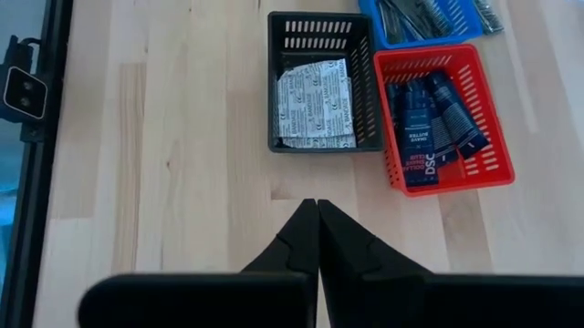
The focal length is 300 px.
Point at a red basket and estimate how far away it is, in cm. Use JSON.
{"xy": [402, 65], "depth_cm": 32.2}
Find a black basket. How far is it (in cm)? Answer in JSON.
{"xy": [313, 36], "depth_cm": 33.9}
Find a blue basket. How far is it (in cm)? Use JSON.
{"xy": [465, 19], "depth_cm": 32.9}
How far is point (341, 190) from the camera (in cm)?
32.7
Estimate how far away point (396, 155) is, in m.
0.28
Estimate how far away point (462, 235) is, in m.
0.32
